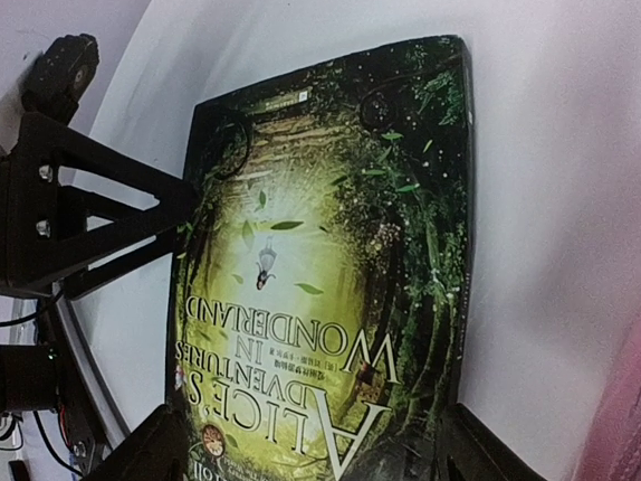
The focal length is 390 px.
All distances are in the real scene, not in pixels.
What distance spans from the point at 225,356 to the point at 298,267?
58mm

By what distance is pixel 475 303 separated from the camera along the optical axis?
0.118m

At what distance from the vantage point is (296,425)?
138mm

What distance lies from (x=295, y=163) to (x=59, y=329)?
1.025ft

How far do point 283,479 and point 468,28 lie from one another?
19.7 cm

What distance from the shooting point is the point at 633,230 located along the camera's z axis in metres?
0.089

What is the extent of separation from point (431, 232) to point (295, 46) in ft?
0.417

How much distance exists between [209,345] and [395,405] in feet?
0.313

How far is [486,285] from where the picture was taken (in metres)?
0.116

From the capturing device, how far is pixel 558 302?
0.102 meters

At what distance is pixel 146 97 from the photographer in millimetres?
279

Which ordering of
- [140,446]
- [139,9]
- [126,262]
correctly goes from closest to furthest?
[140,446]
[126,262]
[139,9]

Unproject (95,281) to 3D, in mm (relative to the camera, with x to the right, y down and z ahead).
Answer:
(-128, 24, 193)

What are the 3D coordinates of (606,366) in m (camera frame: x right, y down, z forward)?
(0.086, 0.038, 0.089)

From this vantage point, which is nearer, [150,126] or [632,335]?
[632,335]

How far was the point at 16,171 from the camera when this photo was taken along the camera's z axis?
0.355 ft

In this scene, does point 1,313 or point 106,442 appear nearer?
point 106,442

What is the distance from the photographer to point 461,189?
0.114 meters

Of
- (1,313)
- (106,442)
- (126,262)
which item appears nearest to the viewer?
(126,262)

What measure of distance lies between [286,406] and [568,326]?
107 millimetres

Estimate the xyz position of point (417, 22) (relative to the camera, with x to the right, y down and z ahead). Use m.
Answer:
(0.041, -0.092, 0.142)

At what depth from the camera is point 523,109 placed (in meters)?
0.114

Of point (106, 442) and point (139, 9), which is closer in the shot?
point (106, 442)
